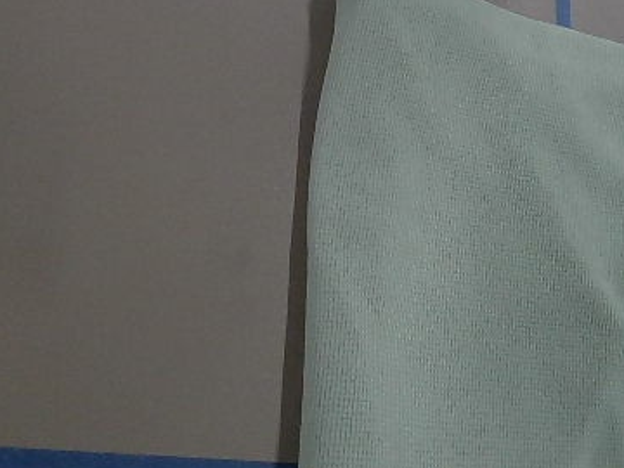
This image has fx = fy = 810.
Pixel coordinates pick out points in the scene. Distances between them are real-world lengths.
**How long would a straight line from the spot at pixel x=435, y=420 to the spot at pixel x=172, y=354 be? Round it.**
0.12 m

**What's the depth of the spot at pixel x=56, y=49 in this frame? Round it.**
0.35 m

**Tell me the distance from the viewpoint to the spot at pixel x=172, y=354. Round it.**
0.33 m

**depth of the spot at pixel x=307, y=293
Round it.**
0.35 m

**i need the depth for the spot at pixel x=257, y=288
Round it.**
0.35 m

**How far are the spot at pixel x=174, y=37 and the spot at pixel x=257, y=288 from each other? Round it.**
0.12 m

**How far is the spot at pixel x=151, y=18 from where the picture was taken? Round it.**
0.36 m

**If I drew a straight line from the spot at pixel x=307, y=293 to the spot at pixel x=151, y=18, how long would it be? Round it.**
0.14 m

